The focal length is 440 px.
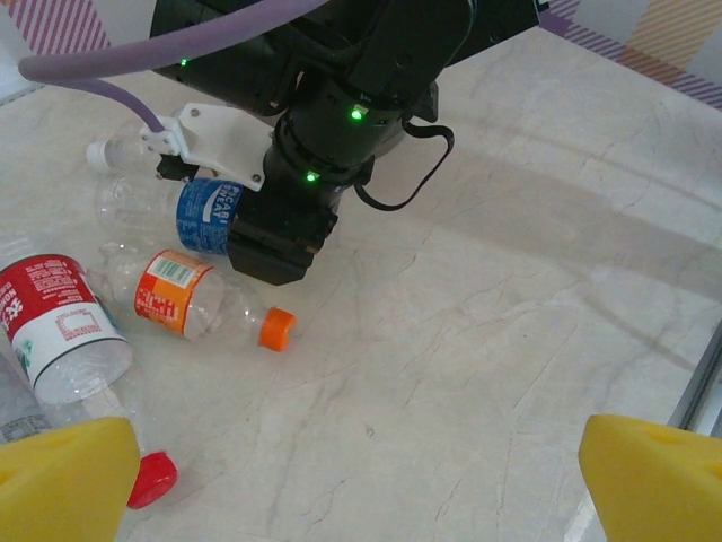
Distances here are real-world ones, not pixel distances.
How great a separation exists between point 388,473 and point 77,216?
0.363m

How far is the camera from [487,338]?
1.204ft

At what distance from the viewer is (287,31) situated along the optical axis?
19.0 cm

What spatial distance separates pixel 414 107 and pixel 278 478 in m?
0.253

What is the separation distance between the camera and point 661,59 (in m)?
0.625

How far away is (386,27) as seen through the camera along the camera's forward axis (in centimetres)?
17.2

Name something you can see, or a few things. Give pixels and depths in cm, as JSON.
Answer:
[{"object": "bench", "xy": [508, 282], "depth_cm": 39.7}, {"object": "red-labelled bottle", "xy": [62, 328], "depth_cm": 28.9}, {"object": "orange-labelled bottle", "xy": [181, 296], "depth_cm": 31.4}]

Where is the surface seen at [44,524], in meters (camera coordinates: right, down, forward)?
(-0.047, 0.038, 0.066)

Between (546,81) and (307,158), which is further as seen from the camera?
(546,81)

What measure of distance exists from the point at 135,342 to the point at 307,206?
189 millimetres

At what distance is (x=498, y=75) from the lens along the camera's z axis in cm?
56.7

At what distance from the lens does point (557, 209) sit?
447 millimetres

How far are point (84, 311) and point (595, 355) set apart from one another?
393 millimetres

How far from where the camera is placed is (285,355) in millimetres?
352

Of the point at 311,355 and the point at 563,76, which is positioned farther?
the point at 563,76

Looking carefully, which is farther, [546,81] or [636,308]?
[546,81]

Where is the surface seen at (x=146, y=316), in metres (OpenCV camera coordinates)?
(-0.156, 0.033, 0.329)

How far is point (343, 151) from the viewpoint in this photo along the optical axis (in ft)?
0.784
